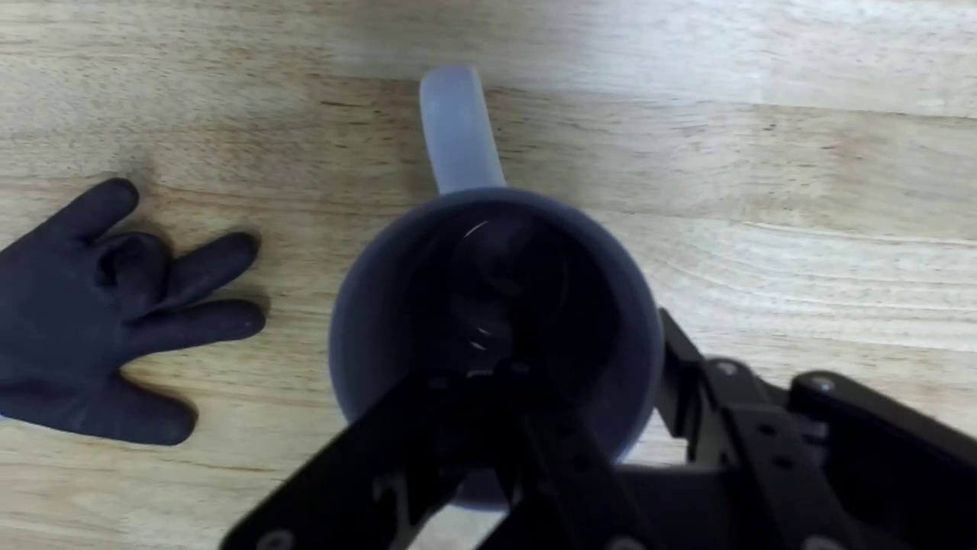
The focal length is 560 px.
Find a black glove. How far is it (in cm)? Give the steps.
Location: (69, 321)
Edges: (108, 438), (141, 232)
Size in the image = √((141 − 108)² + (438 − 232)²) = 209 px
Actual size ≈ 10.6 cm
Distance from the camera = focal length × actual size ÷ size in the image = 560 × 10.6 ÷ 209 = 28.4 cm
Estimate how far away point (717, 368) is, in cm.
12.9
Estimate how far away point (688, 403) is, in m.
0.139
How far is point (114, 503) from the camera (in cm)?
30.4
